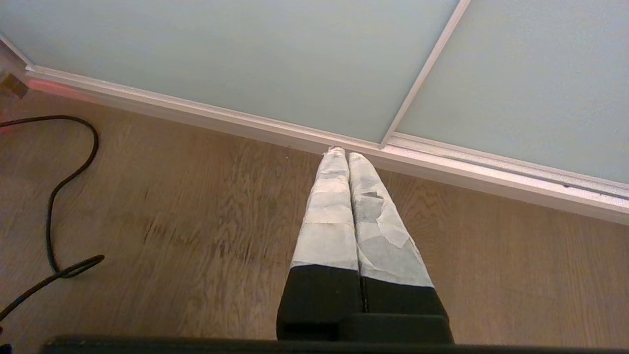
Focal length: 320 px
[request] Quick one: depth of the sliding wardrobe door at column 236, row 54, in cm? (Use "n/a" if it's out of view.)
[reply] 56.6cm
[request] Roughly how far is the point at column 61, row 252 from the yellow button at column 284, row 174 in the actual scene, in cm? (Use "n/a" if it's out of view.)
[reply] n/a
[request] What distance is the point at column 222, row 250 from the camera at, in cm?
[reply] 70.2cm
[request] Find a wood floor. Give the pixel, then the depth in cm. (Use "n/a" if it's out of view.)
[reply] column 172, row 211, 72.3cm
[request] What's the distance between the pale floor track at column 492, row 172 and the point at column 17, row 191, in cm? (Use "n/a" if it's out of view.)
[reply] 108.7cm
